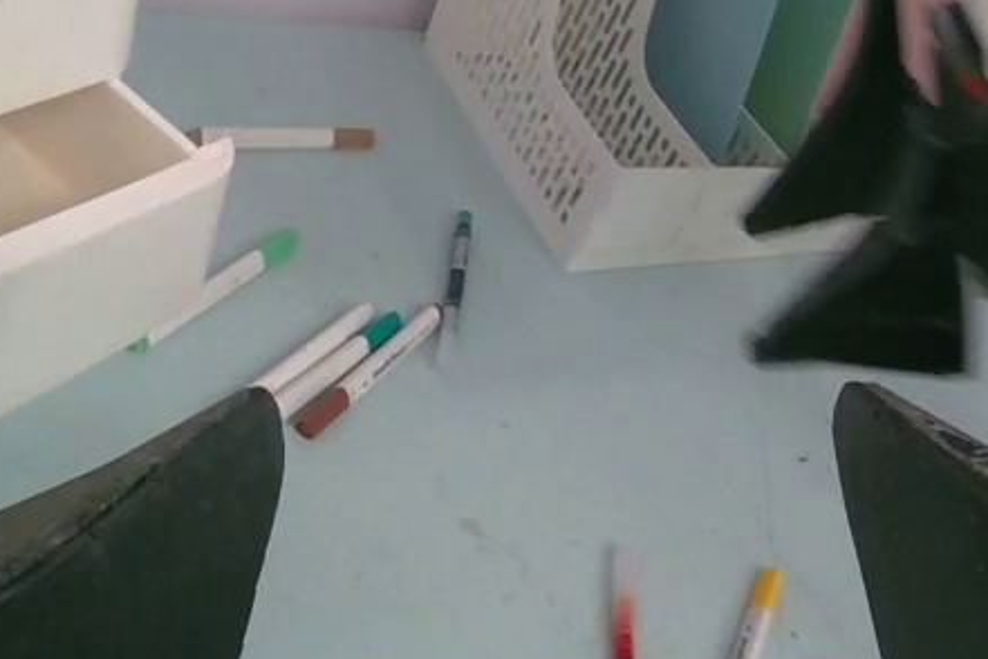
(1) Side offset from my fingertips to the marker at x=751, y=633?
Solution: right: 9.8 centimeters
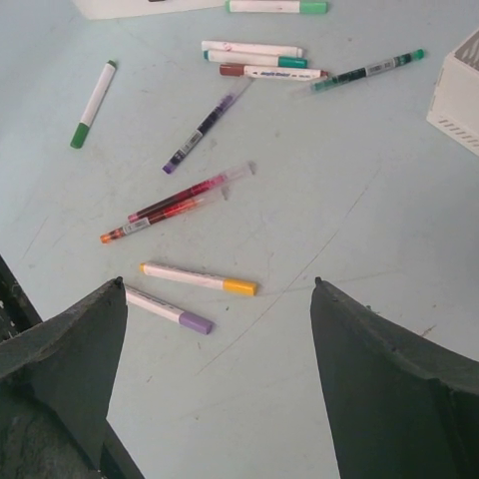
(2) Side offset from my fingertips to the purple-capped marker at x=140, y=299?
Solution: left: 8.0 centimeters
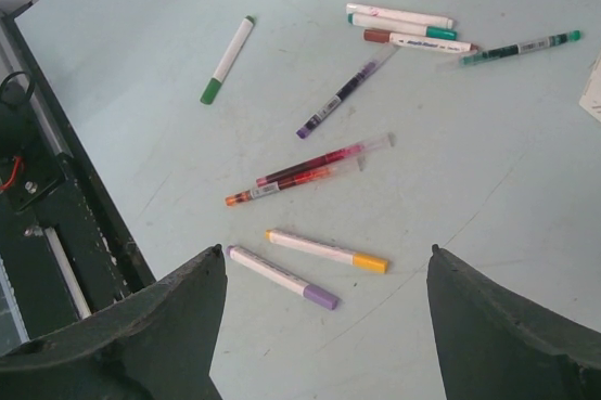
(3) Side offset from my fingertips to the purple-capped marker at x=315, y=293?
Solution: left: 1.2 centimeters
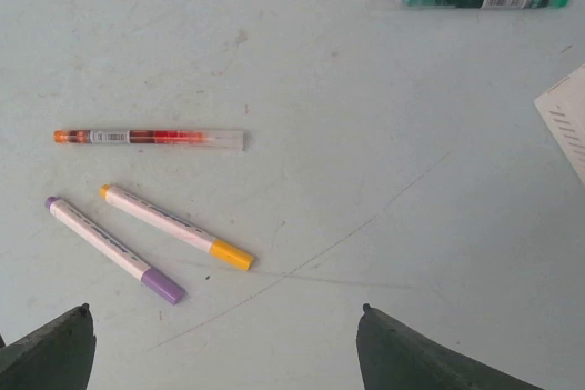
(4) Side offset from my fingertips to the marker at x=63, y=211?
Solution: left: 11.9 centimeters
